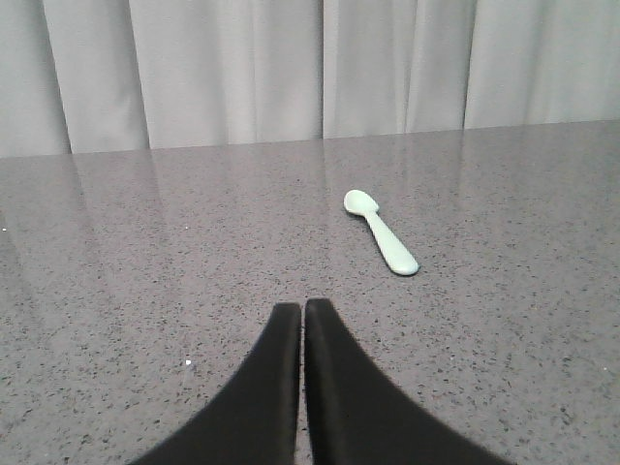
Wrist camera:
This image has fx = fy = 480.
what is distance of the spot at column 187, row 219 to the camera
[A] 234.6 centimeters [B] 137.3 centimeters [C] 47.0 centimeters [D] 80.3 centimeters
[C]
Which is nearer in depth, the spot at column 543, row 439 or the spot at column 264, row 52?
[A] the spot at column 264, row 52 [B] the spot at column 543, row 439
[B]
Order the spot at column 438, row 125 and the spot at column 399, row 361 by distance to the camera: which is closest?
[A] the spot at column 438, row 125 [B] the spot at column 399, row 361
[B]
How much distance separates the camera from the spot at column 19, row 293?
[A] 35.6 centimeters [B] 76.0 centimeters [C] 16.7 centimeters [D] 161.9 centimeters
[A]
Please report the distance between the lens and the spot at column 38, row 126.
[A] 71.0 centimeters [B] 109.9 centimeters [C] 45.9 centimeters [D] 29.7 centimeters
[A]
